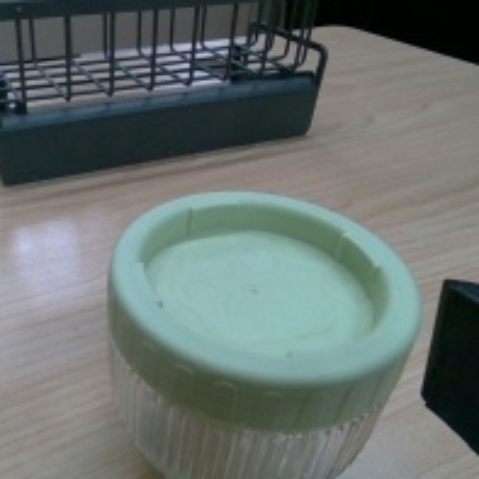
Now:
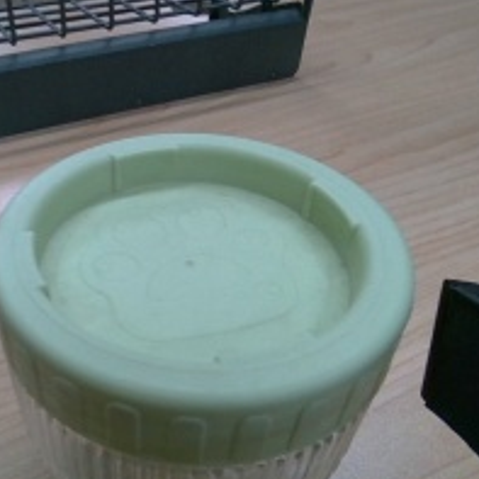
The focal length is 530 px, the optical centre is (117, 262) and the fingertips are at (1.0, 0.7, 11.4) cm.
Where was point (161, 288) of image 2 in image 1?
[235, 308]
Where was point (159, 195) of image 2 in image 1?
[223, 239]
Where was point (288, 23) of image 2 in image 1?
[302, 89]
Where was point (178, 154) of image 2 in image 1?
[239, 208]
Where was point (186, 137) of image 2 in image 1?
[243, 195]
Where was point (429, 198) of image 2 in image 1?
[425, 246]
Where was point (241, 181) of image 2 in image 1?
[287, 230]
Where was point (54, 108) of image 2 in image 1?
[97, 155]
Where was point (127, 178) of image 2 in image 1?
[199, 225]
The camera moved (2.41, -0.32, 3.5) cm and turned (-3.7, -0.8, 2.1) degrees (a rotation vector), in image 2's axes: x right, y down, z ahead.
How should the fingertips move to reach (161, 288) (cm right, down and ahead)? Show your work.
Match in image 1: (235, 308)
Lens distortion: small
Corrected for the turn = (235, 308) rotated by (3.7, 0.8, -2.1) degrees = (243, 269)
Parallax in x = 243 - 161 = 82 px
Pixels from centre = 243 - 117 = 126 px
Depth = (focal length * move right - pixels from centre * move ahead) / parallax = (530 * 2.41 - 126 * 3.5) / 82 = (1277.3 - 441) / 82 = 836.3 / 82 = 10.2 cm
Right of the camera = (x - centre x) * depth / focal length = (161 - 117) * 10.2 / 530 = 0.8 cm
Down from the camera = (y - centre y) * depth / focal length = (288 - 262) * 10.2 / 530 = 0.5 cm
Offset = (right, down, depth) - fingertips = (0.8, 0.5, 10.2) - (1.0, 0.7, 11.4) = (-0.2, -0.2, -1.2) cm
Between the fingers? yes
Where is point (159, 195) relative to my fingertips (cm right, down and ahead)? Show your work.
Match in image 1: (223, 239)
Lens distortion: small
Corrected for the turn = (223, 239) rotated by (3.7, 0.8, -2.1) degrees = (230, 200)
Parallax in x = 230 - 159 = 71 px
Pixels from centre = 230 - 117 = 113 px
Depth = (focal length * move right - pixels from centre * move ahead) / parallax = (530 * 2.41 - 113 * 3.5) / 71 = (1277.3 - 395.5) / 71 = 881.8 / 71 = 12.4 cm
Right of the camera = (x - centre x) * depth / focal length = (159 - 117) * 12.4 / 530 = 1.0 cm
Down from the camera = (y - centre y) * depth / focal length = (195 - 262) * 12.4 / 530 = -1.6 cm
Offset = (right, down, depth) - fingertips = (1.0, -1.6, 12.4) - (1.0, 0.7, 11.4) = (0.0, -2.3, 1.0) cm
Between the fingers? no
